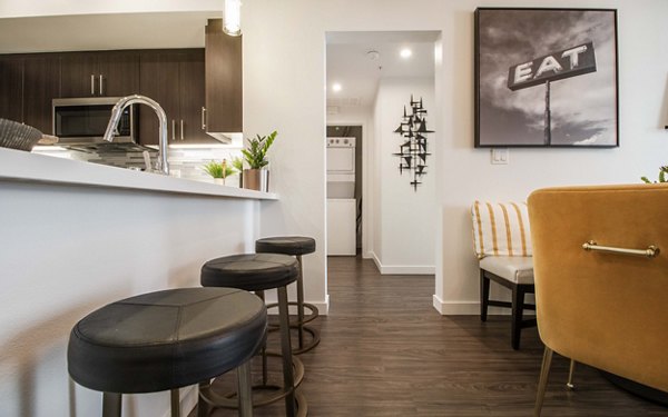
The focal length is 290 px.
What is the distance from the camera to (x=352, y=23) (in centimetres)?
220

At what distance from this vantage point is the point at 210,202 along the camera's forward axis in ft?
4.51

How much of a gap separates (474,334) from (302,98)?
2.06 meters

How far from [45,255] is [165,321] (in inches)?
14.0

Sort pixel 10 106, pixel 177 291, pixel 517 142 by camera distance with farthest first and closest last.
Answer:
pixel 10 106
pixel 517 142
pixel 177 291

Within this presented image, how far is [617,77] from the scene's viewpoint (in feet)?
6.88

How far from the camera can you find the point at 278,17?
2215 mm

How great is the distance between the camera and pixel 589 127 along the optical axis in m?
2.10

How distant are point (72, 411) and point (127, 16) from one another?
2.77 meters

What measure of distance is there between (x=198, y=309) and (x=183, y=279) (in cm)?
68

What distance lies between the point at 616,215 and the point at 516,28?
2.00m

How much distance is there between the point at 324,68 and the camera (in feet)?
7.36

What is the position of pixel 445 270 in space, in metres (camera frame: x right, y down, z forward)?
(0.85, 0.47, 2.19)

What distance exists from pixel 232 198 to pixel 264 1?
1.64m

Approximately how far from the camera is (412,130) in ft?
11.5

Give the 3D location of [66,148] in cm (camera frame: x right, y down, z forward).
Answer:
(-270, -61, 289)

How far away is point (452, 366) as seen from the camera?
1.48m

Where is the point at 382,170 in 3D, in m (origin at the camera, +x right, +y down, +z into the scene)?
(0.60, -0.47, 3.55)

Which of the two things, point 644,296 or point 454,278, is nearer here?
point 644,296

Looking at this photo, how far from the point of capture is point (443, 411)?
117 cm

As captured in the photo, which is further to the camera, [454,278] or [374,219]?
[374,219]

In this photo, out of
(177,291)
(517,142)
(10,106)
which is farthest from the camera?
(10,106)

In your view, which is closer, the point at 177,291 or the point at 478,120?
the point at 177,291
